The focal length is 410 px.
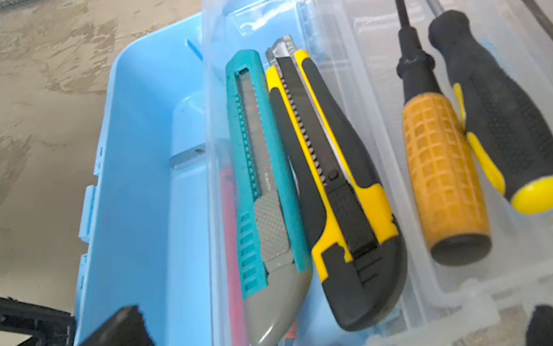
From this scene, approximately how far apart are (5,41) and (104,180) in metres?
0.425

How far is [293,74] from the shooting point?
235 mm

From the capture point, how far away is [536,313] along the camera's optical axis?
0.090m

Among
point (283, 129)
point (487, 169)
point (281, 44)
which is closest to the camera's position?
point (487, 169)

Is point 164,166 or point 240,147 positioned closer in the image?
point 240,147

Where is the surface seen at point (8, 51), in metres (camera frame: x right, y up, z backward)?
(-0.341, 0.152, -0.565)

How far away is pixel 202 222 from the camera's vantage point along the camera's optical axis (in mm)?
321

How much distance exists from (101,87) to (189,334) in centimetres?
27.2

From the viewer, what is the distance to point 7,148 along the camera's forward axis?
0.468 meters

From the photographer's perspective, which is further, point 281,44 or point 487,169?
point 281,44

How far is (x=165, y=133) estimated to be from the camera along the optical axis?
0.362m

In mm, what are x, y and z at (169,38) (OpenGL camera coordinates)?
(-84, 103, -332)

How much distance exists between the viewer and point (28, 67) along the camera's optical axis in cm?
52.6

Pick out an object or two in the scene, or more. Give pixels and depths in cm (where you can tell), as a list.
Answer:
- teal utility knife (262, 172): 21.9 cm
- yellow-and-black utility knife (339, 196): 18.1 cm
- black-and-yellow screwdriver (502, 109)
- orange-handled screwdriver (443, 172): 13.8 cm

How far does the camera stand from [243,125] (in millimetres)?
239

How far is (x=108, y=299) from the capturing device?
0.852 ft

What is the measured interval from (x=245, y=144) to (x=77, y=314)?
11.7 centimetres
